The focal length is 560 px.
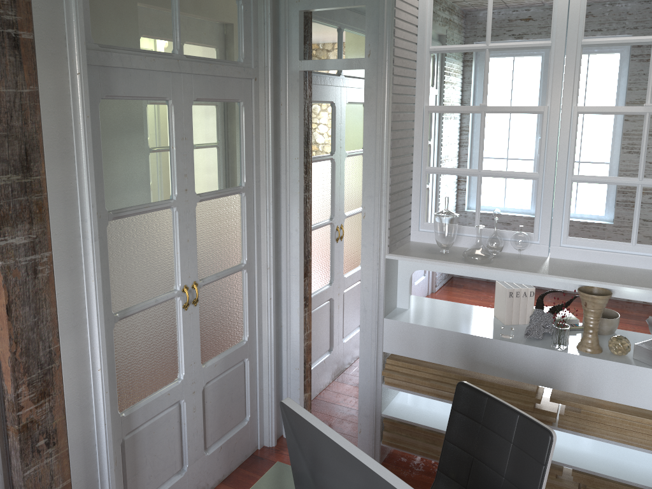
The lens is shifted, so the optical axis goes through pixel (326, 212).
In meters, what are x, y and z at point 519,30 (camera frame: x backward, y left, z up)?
(-2.76, -0.95, 0.90)

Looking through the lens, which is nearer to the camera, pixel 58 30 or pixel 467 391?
pixel 58 30

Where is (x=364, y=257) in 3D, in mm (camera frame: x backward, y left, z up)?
(-2953, -202, -233)

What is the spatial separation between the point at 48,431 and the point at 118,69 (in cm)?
132

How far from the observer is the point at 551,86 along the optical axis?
2.73 meters

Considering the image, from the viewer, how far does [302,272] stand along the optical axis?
319cm

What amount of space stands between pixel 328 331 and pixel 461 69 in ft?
6.59

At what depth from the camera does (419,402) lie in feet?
10.4

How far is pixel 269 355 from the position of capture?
318 centimetres

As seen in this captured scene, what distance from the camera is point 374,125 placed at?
9.22 feet

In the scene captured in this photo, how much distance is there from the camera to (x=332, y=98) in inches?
145

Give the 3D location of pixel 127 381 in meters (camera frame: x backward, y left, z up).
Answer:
(-2.33, 0.82, -0.70)

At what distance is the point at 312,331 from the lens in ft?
12.3

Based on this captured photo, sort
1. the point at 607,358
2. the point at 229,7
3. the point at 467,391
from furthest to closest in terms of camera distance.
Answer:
the point at 229,7
the point at 607,358
the point at 467,391

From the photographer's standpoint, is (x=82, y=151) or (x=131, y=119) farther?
(x=131, y=119)

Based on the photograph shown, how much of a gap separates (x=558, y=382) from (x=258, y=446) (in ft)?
5.56

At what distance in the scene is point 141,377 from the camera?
2402 millimetres

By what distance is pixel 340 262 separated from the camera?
4.01 m

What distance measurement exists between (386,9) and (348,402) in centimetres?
250

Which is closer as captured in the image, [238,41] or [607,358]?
[607,358]

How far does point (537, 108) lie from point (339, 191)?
1.51 meters

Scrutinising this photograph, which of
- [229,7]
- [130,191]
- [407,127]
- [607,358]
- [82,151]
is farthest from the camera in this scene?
[407,127]

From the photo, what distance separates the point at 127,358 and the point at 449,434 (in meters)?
1.32
